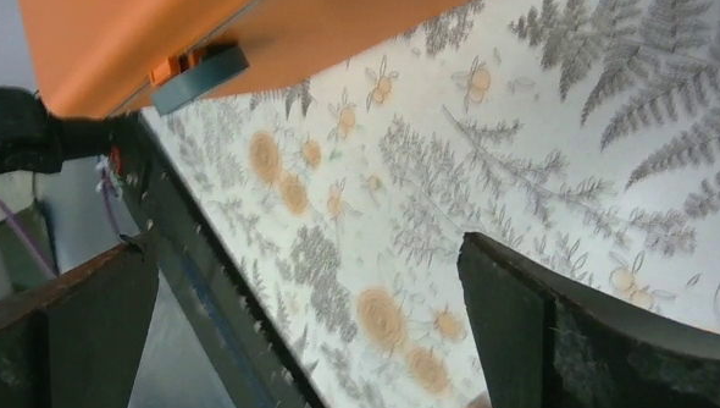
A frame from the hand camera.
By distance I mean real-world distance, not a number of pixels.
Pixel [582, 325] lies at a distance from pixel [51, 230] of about 109.7 cm.
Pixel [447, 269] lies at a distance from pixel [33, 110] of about 46.7 cm.
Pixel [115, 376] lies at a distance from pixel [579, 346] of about 9.4 cm.
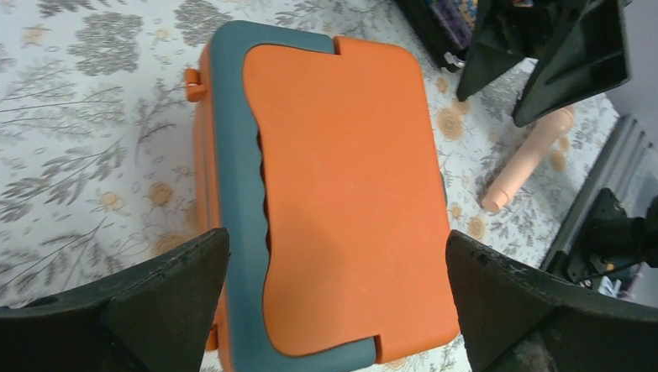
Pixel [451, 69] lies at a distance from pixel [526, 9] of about 16.9 cm.
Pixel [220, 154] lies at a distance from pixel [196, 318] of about 9.6 cm.
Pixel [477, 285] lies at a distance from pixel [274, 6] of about 39.3 cm.
